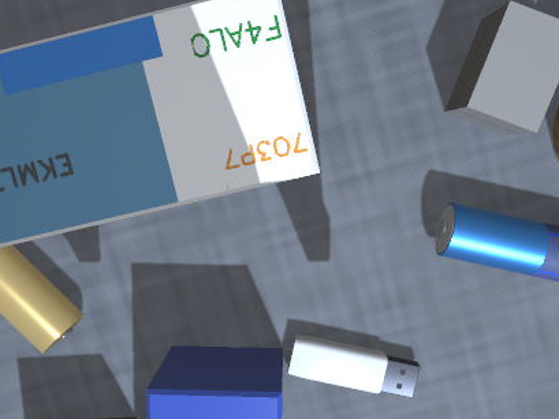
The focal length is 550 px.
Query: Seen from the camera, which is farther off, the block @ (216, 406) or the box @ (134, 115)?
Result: The block.
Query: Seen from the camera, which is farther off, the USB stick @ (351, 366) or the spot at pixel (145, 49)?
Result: The USB stick @ (351, 366).
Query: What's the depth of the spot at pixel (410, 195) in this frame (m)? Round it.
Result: Around 0.19 m.
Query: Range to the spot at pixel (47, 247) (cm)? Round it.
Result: Around 20 cm.
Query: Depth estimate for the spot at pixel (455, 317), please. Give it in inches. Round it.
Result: Around 8 in.
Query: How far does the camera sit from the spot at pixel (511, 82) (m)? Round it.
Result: Around 0.16 m.
